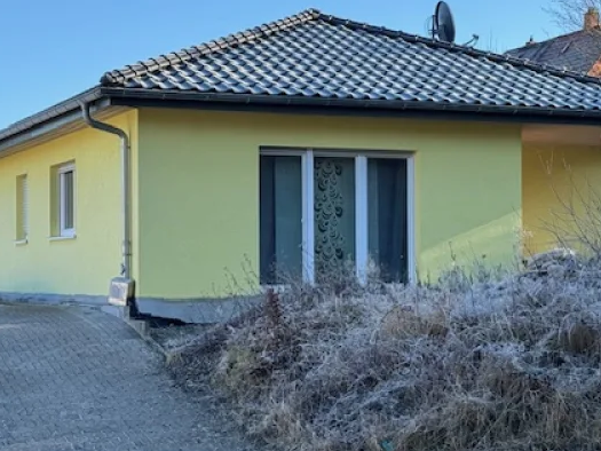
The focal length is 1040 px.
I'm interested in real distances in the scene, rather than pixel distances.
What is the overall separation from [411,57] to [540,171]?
3155 mm

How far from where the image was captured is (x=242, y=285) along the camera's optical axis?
13.8m

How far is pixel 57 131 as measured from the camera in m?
16.1

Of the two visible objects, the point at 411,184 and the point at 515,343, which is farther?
the point at 411,184

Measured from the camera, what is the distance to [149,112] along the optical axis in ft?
44.8

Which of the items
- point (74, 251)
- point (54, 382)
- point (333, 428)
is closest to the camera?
point (333, 428)

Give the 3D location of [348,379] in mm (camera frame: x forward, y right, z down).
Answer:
(9803, 455, 1458)

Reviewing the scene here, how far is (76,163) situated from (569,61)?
20.1 metres

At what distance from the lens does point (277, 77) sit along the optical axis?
573 inches

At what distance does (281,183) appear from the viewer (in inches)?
570

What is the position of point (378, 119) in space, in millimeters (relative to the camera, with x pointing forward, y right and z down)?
(14659, 1100, -1495)

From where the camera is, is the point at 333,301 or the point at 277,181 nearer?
the point at 333,301

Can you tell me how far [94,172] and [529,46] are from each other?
82.3 feet

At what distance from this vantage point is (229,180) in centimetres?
1403

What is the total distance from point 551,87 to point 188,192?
6106 millimetres

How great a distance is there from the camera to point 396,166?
15.1 meters

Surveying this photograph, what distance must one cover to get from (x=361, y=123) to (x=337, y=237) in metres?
1.65

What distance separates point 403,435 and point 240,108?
6.18 metres

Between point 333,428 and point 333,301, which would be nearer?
point 333,428

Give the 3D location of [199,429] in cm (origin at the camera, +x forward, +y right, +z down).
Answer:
(975, -94, 192)

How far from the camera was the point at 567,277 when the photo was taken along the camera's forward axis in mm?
11346

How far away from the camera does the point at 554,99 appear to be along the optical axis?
15.3m

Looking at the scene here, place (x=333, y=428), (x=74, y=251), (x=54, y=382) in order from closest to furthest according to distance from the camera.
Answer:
(x=333, y=428)
(x=54, y=382)
(x=74, y=251)
